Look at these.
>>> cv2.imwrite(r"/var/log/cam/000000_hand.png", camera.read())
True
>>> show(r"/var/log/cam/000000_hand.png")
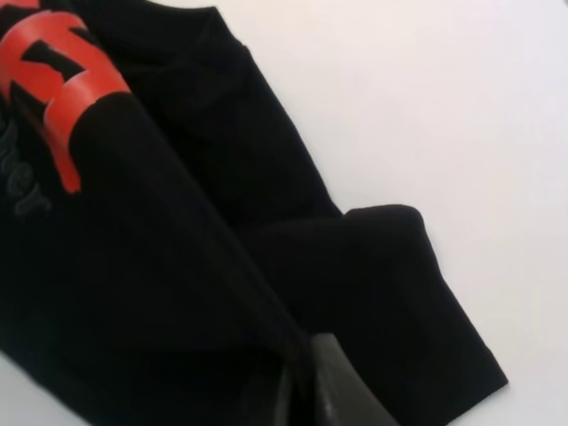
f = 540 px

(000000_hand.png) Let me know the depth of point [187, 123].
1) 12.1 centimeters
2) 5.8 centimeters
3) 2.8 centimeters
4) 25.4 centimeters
4
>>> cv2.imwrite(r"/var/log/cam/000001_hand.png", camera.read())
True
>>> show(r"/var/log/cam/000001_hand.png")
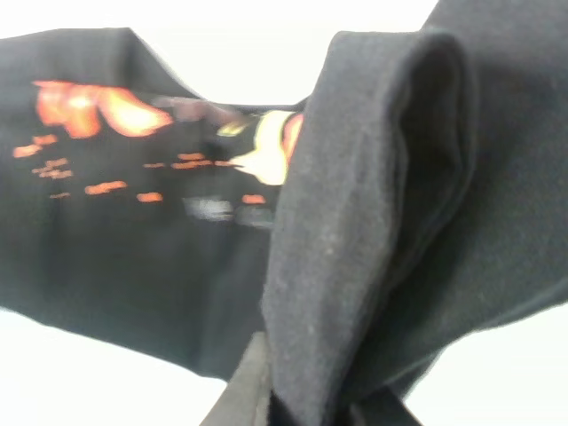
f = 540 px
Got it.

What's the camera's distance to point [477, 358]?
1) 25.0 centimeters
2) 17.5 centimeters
1
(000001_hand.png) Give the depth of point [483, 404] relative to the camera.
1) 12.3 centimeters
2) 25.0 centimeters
2
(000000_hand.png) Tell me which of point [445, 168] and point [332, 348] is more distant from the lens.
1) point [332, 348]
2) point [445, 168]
2
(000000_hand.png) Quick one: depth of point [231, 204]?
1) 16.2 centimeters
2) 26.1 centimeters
2
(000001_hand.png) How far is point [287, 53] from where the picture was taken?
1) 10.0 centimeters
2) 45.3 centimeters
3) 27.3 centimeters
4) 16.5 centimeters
3
